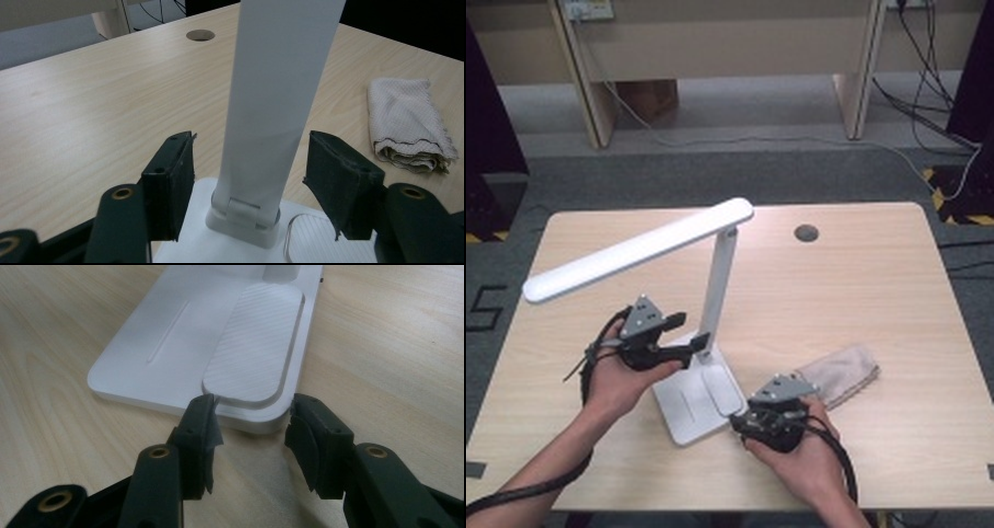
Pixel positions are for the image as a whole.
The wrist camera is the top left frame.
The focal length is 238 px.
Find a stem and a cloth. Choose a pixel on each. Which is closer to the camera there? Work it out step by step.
Stem: pixel (279, 81), depth: about 10.9 cm
Cloth: pixel (407, 124), depth: about 23.1 cm
Depths: 10.9 < 23.1
Answer: stem
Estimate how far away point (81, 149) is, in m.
0.220
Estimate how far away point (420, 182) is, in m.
0.208
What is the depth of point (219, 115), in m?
0.262
